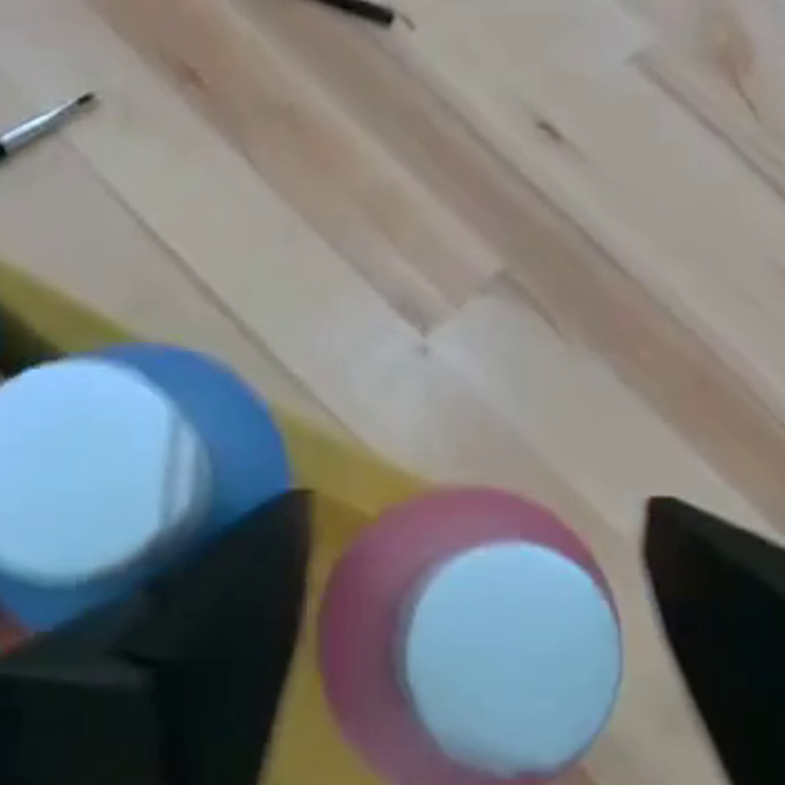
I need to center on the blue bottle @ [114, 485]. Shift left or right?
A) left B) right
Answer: A) left
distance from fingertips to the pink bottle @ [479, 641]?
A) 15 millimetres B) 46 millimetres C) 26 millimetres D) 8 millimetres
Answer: C) 26 millimetres
